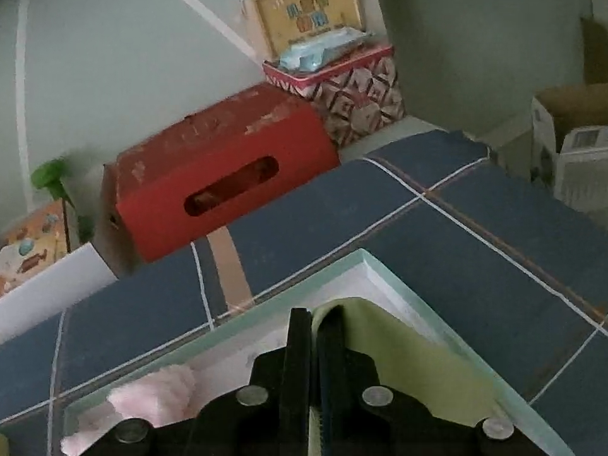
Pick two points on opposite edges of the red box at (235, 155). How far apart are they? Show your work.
Real size: about 33.5 cm
Edge pixels: (120, 216), (316, 113)
Size in the image = sqrt((316 - 120)^2 + (216 - 113)^2) = 221 px
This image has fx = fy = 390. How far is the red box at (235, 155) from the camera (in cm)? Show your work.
Depth = focal length * real size / size in the image = 390 * 33.5 / 221 = 59.1 cm
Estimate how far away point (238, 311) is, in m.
0.35
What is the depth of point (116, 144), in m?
0.72
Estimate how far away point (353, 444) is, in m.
0.07
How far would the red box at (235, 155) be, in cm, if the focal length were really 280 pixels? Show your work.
Depth = focal length * real size / size in the image = 280 * 33.5 / 221 = 42.4 cm
